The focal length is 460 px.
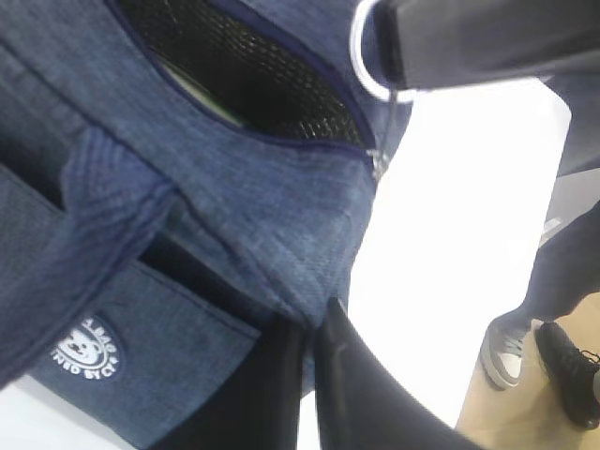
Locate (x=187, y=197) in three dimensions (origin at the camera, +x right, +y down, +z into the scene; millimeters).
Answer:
(-24, -3, 99)

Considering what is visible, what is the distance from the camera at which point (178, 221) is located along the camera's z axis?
0.101 meters

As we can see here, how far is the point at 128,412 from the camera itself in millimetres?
155

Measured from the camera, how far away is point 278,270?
101mm

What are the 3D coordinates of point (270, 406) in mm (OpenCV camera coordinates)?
(-5, 30, 72)

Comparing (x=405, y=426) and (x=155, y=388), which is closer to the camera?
(x=405, y=426)

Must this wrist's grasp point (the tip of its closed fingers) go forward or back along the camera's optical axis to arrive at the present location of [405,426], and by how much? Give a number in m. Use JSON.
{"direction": "back", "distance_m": 0.054}

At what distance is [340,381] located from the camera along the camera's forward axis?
0.261 ft

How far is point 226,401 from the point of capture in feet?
0.240

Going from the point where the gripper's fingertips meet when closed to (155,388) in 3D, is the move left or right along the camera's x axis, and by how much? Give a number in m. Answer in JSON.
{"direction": "left", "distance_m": 0.048}

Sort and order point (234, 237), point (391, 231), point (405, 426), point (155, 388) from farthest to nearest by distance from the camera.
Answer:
point (391, 231), point (155, 388), point (234, 237), point (405, 426)

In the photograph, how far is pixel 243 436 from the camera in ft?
0.207

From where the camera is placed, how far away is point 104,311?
0.137 meters

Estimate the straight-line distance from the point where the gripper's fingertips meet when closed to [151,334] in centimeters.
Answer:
4.9

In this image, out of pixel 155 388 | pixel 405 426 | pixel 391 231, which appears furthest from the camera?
pixel 391 231

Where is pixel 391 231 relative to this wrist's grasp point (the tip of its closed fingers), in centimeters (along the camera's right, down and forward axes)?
(6.2, -2.0, 20.6)

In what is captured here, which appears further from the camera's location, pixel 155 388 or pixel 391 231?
pixel 391 231

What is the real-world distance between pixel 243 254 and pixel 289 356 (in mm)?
24

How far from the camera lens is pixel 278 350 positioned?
8.9 centimetres

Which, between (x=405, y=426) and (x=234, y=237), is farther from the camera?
(x=234, y=237)

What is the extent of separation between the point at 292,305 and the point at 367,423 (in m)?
0.038

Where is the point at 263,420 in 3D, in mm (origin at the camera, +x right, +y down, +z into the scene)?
(-5, 31, 68)

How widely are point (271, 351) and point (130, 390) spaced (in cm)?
8.4

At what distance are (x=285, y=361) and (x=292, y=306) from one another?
1.7cm

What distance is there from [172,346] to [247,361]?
0.056m

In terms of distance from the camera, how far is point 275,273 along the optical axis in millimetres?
101
